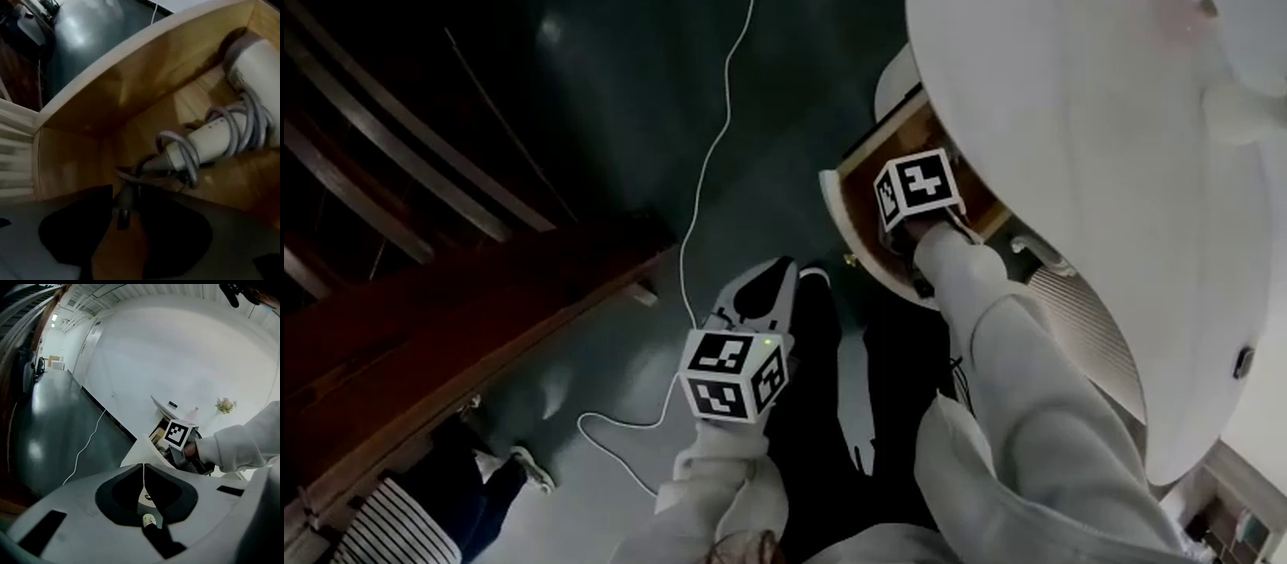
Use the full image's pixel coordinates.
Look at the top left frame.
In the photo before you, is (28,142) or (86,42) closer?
(28,142)

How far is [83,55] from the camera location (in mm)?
897

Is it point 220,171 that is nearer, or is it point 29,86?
point 220,171

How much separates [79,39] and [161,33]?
1543 millimetres

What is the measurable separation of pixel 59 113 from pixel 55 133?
2.9 cm

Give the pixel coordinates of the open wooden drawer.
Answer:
(113, 105)

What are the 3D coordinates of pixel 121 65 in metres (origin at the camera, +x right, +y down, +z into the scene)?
(-0.013, -0.052, 0.073)

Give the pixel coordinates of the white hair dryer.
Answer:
(271, 93)

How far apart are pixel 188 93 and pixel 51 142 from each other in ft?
0.559

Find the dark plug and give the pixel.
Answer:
(122, 210)

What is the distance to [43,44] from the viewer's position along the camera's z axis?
0.837 m

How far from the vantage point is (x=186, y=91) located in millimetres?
149

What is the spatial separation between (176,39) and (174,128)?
99mm

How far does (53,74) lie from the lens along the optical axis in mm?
943

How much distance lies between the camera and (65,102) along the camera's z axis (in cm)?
7.6

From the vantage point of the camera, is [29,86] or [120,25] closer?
[29,86]

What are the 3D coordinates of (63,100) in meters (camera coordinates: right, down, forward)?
(-0.058, -0.030, 0.077)

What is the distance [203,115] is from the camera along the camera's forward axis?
14.3 centimetres

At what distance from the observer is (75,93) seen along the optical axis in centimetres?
7.5

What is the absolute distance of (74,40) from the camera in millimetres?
978
